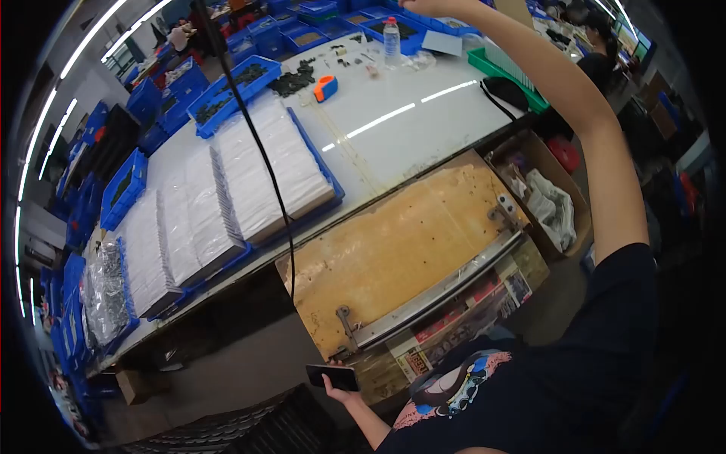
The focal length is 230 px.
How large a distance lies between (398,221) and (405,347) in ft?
1.41

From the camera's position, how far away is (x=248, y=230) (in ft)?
2.15

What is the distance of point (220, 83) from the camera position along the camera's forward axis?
1107 millimetres

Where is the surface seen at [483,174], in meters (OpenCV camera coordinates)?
(0.479, -0.186, 0.841)

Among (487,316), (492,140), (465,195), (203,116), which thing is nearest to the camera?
(487,316)

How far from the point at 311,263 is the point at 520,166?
4.196 feet

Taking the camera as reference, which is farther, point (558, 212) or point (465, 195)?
point (558, 212)

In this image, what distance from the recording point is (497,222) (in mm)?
767

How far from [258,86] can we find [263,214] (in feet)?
2.82

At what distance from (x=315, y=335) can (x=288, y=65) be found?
154.1cm

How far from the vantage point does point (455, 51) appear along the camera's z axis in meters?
1.02

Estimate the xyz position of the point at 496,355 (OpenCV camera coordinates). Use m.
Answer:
(0.163, 0.166, 0.218)

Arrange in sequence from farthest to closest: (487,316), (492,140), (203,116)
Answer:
1. (203,116)
2. (492,140)
3. (487,316)

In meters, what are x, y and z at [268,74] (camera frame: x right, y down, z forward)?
(-0.533, -0.817, 1.036)

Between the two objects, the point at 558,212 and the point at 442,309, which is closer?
the point at 442,309

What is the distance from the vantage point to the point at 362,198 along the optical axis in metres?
0.83

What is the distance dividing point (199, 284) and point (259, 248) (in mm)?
315

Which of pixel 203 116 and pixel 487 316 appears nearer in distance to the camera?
pixel 487 316

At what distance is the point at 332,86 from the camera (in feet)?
3.33

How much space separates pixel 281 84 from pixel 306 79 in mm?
183

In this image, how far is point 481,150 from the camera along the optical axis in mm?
887

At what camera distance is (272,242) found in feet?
2.46

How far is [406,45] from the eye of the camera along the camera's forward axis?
45.00 inches
